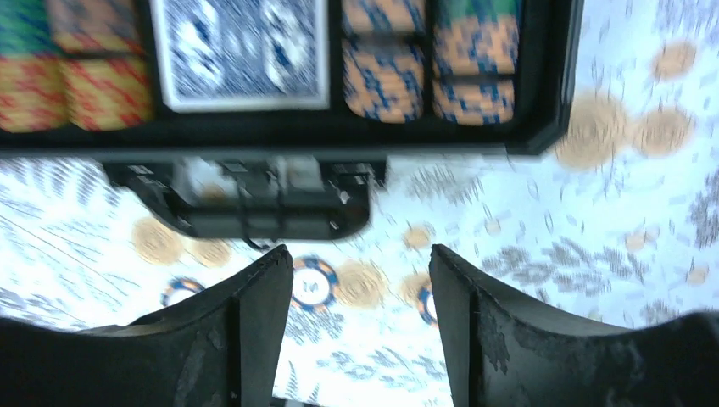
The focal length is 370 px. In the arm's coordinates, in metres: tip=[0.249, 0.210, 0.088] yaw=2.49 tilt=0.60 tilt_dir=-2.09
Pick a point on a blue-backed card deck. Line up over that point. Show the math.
Blue-backed card deck: at (243, 61)
Spot straight below the gripper: (372, 208)
Error right in the image ~ -0.067 m
Error up in the image ~ 0.080 m
Image right, in the arm's axes = (cos(yaw), sin(yaw)) = (cos(2.49), sin(2.49)) = (-0.795, 0.606)
Image up, in the arm's axes = (-sin(yaw), cos(yaw)) = (-0.606, -0.795)
Move = error right * image right + error up * image up = -0.067 * (-0.795, 0.606) + 0.080 * (-0.606, -0.795) = (0.005, -0.104) m
Goal = tip + move = (0.249, 0.210) + (0.005, -0.104) = (0.254, 0.106) m
Length of the move = sqrt(0.005**2 + (-0.104)**2) = 0.104 m
Lined up already (within 0.02 m)? 0.104 >= 0.02, so no
